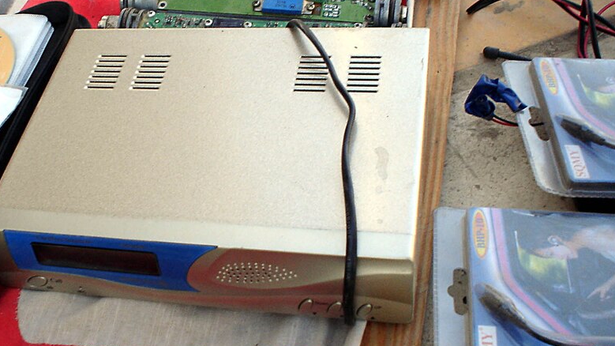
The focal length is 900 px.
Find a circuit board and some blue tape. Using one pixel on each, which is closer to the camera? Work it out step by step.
Circuit board: pixel (263, 2), depth: about 66.8 cm
Blue tape: pixel (490, 98), depth: about 56.7 cm
Depths: 56.7 < 66.8
Closer to the camera: blue tape
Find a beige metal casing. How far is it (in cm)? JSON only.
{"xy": [228, 163], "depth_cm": 52.5}
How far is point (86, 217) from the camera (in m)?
0.52
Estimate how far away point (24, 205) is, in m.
0.53
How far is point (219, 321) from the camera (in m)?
0.54
